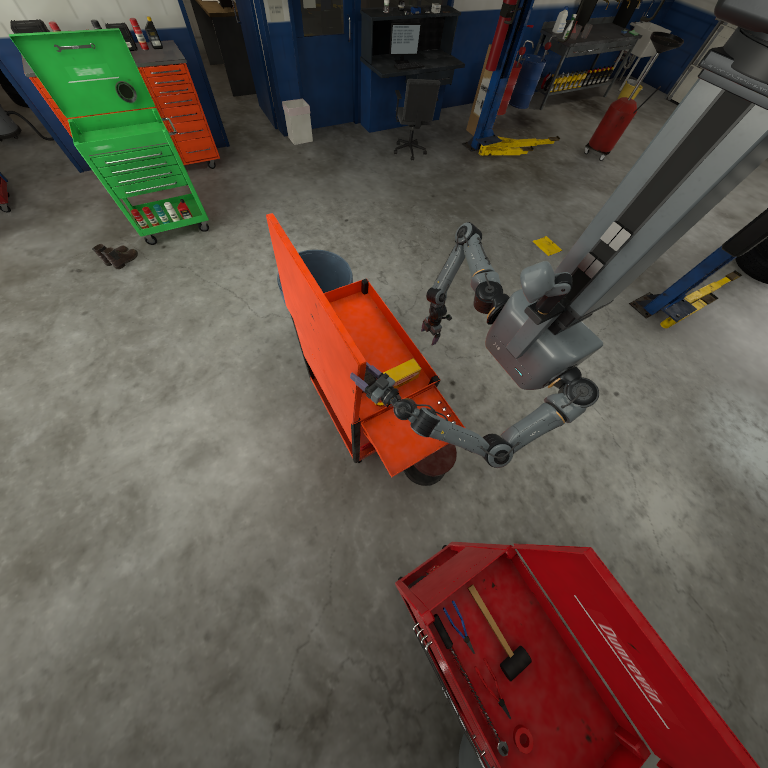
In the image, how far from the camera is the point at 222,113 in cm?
467.2

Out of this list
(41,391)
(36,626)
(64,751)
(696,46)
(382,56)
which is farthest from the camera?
(696,46)

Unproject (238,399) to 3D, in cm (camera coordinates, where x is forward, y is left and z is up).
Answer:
(251.9, 124.2, -13.2)

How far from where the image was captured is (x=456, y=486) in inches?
91.97

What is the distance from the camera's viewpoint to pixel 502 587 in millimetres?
1259

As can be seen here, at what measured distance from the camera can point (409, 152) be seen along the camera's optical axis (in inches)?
180.90

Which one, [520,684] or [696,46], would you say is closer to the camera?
[520,684]

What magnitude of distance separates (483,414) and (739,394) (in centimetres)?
272.2

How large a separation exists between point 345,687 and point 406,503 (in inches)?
43.15

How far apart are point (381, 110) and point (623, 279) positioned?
558.0 centimetres

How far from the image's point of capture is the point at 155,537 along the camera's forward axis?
2.02 metres

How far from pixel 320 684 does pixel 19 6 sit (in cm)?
608.9

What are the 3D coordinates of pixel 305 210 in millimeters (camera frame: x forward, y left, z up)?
(3743, 996, 2201)

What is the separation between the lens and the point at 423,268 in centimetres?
343.7

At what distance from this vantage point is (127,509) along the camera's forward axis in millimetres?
2079

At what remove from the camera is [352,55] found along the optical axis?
419.1 centimetres

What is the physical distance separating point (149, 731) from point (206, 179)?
5.21 m

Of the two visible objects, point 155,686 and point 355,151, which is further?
point 355,151

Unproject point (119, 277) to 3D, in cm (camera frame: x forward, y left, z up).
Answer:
(301.3, 270.1, 108.7)

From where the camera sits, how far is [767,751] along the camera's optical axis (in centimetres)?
177.5

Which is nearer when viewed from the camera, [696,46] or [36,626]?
[36,626]

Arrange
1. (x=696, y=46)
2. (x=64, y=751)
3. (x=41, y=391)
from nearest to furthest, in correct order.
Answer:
1. (x=64, y=751)
2. (x=41, y=391)
3. (x=696, y=46)

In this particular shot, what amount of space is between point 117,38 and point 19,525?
372.3 centimetres
